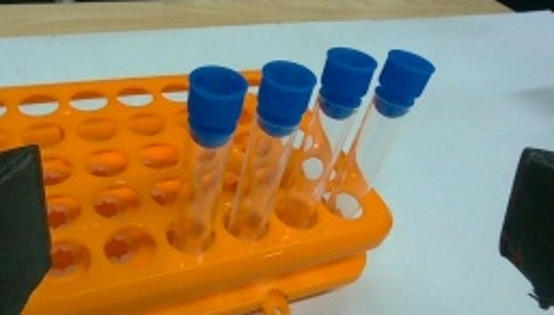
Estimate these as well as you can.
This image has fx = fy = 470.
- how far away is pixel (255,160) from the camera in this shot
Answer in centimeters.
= 15.6
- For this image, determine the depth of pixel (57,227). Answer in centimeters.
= 17.2
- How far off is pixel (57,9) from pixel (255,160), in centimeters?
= 34.5
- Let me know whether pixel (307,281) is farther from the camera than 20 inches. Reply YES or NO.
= NO
